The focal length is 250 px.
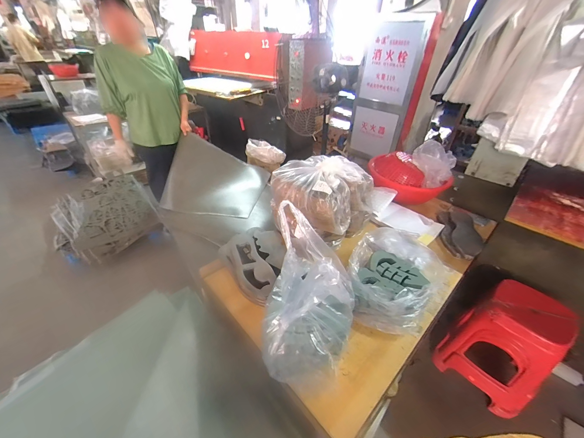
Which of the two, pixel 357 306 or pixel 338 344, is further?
pixel 357 306

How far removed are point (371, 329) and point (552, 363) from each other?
0.860 meters

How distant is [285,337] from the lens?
56.0 cm

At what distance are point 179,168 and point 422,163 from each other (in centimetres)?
160.0

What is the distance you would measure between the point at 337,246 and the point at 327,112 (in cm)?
104.5

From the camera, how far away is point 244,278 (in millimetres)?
796

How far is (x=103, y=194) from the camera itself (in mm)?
2311

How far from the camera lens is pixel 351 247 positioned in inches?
42.20

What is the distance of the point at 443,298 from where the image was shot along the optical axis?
0.866 metres

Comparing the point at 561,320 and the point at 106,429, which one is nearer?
the point at 106,429

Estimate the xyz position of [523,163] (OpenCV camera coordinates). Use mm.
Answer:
(1012, -241, 1092)

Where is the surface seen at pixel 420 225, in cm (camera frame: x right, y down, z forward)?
(61.2, 3.1, 119.6)

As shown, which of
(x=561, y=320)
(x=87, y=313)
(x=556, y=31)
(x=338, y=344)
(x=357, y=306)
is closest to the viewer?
(x=338, y=344)

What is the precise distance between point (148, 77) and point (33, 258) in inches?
63.66

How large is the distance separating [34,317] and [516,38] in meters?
2.933

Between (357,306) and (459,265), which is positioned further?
(459,265)

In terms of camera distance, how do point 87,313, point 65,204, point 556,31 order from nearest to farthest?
point 556,31 → point 87,313 → point 65,204

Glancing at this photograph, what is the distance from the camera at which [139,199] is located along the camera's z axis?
2256mm

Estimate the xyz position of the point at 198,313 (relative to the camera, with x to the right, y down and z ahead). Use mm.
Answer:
(-286, 289, 765)

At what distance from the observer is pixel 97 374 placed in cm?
86.6

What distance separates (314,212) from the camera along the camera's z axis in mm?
888

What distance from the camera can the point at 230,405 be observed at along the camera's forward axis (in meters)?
0.677

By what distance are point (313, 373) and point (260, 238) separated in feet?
1.679
